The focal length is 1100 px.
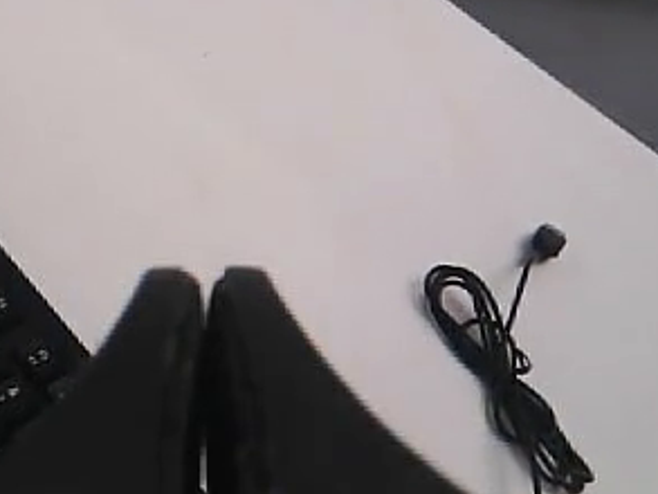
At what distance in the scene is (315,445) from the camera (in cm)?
8.2

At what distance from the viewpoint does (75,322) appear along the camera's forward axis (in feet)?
1.525

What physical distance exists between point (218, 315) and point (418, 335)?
0.422 m

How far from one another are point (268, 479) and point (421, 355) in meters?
0.440

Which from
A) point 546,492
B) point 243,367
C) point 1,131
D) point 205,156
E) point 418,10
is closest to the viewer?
point 243,367

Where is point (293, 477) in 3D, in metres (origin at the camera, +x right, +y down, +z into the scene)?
(-0.003, 0.015, 0.078)

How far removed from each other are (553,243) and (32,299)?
0.901 feet

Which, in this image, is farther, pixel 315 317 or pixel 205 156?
pixel 205 156

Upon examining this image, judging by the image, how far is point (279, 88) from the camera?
0.623 m

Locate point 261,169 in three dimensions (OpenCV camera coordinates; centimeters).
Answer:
(-3.4, -3.9, 57.0)

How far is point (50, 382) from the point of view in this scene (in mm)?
411

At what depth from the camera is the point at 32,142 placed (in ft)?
1.733

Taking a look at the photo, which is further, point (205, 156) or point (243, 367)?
point (205, 156)

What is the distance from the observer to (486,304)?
530 mm

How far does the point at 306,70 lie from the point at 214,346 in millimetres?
554

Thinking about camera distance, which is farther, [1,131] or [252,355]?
[1,131]

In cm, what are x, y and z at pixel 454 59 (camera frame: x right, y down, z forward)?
(7.9, -11.7, 69.7)

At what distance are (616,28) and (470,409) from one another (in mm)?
554

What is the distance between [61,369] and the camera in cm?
41.7

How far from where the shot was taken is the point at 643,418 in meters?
0.533

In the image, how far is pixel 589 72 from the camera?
3.243ft

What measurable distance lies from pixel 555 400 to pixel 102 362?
0.449 metres

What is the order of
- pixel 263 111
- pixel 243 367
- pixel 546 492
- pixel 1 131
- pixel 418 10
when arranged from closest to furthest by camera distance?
1. pixel 243 367
2. pixel 546 492
3. pixel 1 131
4. pixel 263 111
5. pixel 418 10
